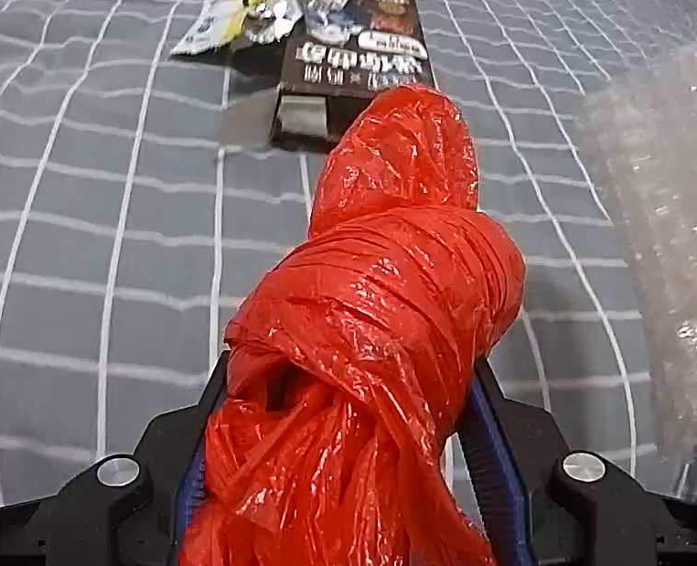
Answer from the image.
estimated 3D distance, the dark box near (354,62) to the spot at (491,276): 0.24 m.
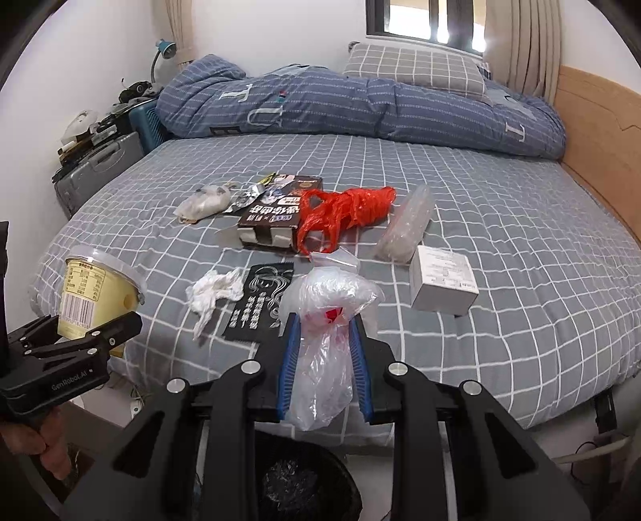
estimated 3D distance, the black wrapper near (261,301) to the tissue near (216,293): 0.05 m.
